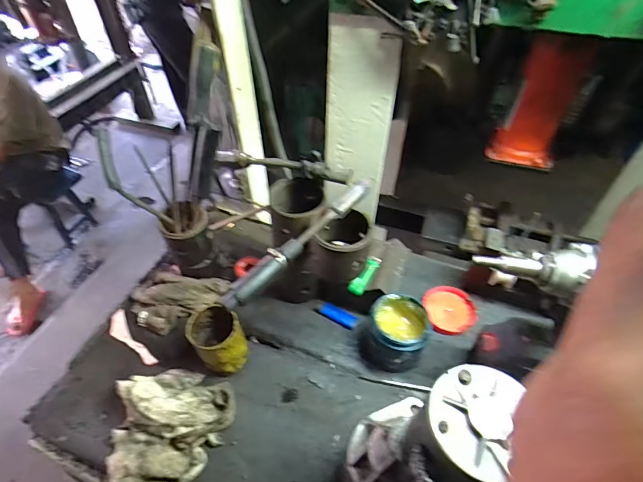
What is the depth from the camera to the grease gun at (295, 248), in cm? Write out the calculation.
Opposite edges: (226, 306), (363, 181)
Physical span parallel to the image plane ~ 24.7 cm
Apparent span = sqrt((363 - 226)**2 + (306 - 181)**2) = 185 px
Focal length ~ 390 px
Depth = focal length * physical span / apparent span = 390 * 24.7 / 185 = 52.1 cm
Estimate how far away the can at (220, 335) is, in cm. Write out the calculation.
Opposite edges: (202, 308), (234, 373)
Physical span parallel to the image plane ~ 11.7 cm
Apparent span = sqrt((234 - 202)**2 + (373 - 308)**2) = 72 px
Depth = focal length * physical span / apparent span = 390 * 11.7 / 72 = 63.4 cm
